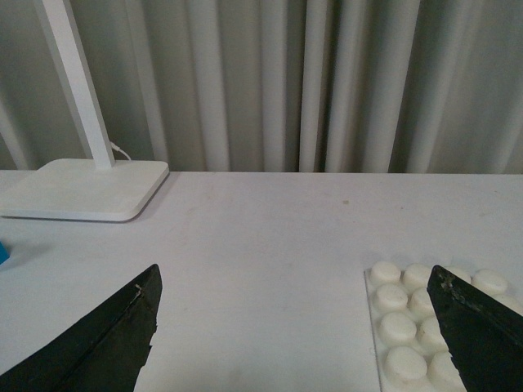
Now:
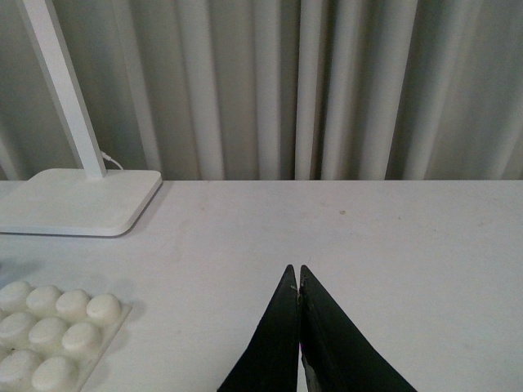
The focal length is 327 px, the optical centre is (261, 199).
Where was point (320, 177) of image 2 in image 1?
[324, 170]
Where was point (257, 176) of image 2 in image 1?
[262, 168]
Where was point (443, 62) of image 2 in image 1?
[445, 57]
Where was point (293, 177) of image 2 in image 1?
[298, 169]
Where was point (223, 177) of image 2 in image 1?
[229, 169]
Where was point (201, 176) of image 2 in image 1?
[207, 168]
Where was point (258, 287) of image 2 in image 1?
[263, 270]
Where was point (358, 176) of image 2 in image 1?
[361, 169]
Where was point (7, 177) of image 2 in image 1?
[17, 167]
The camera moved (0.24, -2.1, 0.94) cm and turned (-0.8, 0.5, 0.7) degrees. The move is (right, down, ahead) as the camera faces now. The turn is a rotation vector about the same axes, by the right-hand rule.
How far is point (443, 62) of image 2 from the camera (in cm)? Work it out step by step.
Same point in image 1: (445, 57)
Lens distortion: small
Corrected for the turn = (445, 57) rotated by (0.8, -0.5, -0.7) degrees = (441, 50)
Shift in y = 50 - 62 = -12 px
Pixels from centre = 50 - 199 = -149 px
Depth = (focal length × move down - pixels from centre × move ahead) / shift = (327 × (-2.1) - (-149) × 0.94) / (-12) = (-686.7 - (-140.06)) / (-12) = -546.64 / (-12) = 45.6 cm
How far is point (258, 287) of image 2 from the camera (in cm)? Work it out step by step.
Same point in image 1: (263, 270)
Lens distortion: small
Corrected for the turn = (263, 270) rotated by (0.8, -0.5, -0.7) degrees = (261, 265)
Shift in y = 265 - 287 = -22 px
Pixels from centre = 265 - 199 = 66 px
Depth = (focal length × move down - pixels from centre × move ahead) / shift = (327 × (-2.1) - 66 × 0.94) / (-22) = (-686.7 - 62.04) / (-22) = -748.74 / (-22) = 34.0 cm
